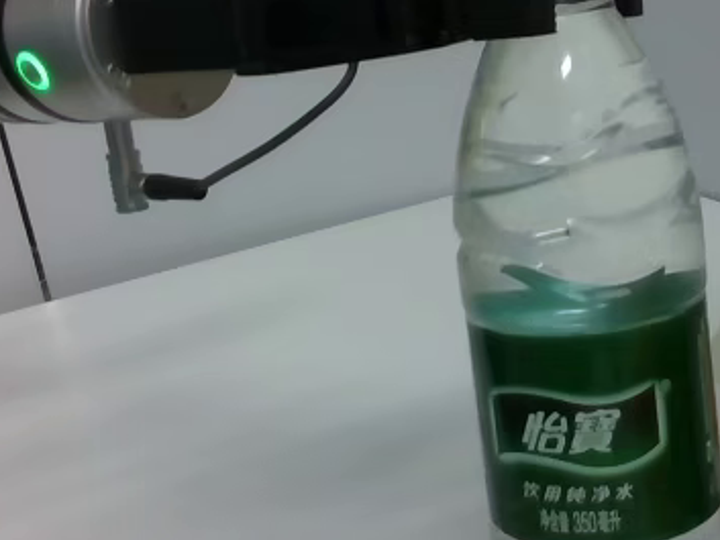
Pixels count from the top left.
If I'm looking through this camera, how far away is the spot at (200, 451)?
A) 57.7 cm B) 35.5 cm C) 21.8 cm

A)

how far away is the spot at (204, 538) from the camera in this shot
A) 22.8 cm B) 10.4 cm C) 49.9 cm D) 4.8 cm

C)

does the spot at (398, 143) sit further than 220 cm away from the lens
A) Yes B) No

B)

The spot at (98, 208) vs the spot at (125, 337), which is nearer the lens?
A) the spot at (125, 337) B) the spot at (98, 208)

A)

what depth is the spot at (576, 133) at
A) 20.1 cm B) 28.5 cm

B)

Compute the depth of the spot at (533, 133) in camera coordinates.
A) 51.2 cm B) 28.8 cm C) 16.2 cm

B)

